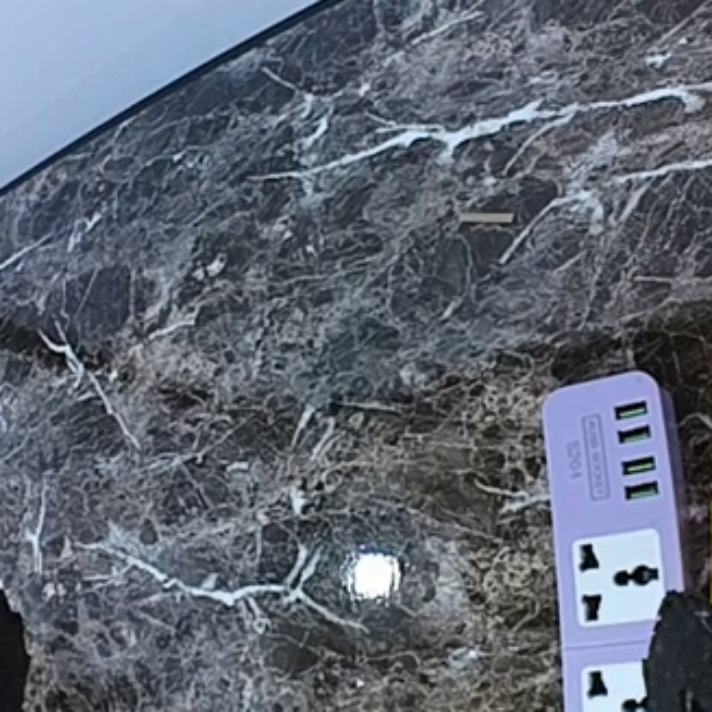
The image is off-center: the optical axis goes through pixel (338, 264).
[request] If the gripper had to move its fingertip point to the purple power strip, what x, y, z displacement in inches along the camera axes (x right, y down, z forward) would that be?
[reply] (4.0, 2.4, 6.1)
